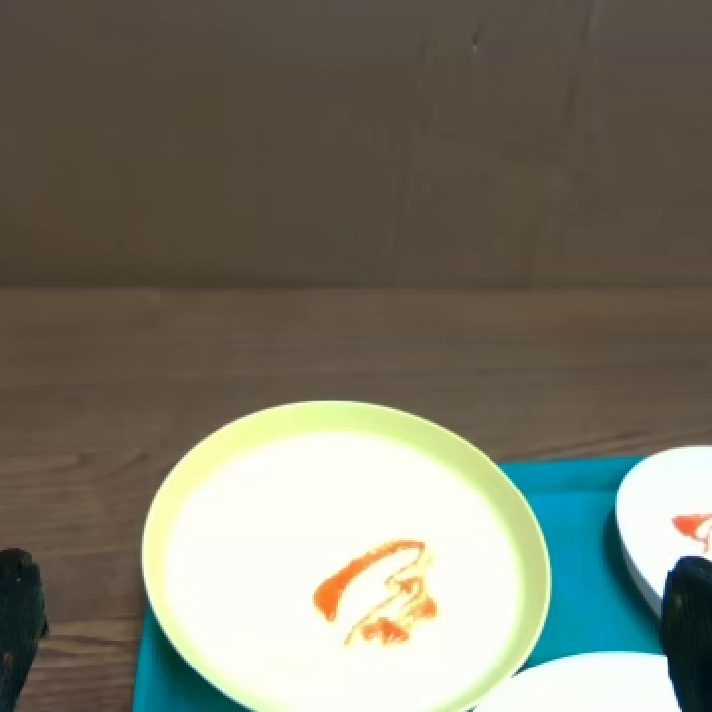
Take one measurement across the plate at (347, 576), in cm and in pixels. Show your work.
Real size ~ 18.3 cm
Edges: (143, 555), (546, 555)
Size in pixels = 546 - 143 = 403 px
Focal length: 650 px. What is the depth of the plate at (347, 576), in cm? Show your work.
Distance from the camera = focal length * real size / size in pixels = 650 * 18.3 / 403 = 29.5 cm
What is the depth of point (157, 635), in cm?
26.1
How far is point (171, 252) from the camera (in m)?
0.60
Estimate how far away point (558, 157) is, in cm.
60.3
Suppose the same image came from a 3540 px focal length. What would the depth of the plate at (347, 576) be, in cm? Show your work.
Distance from the camera = focal length * real size / size in pixels = 3540 * 18.3 / 403 = 160.7 cm
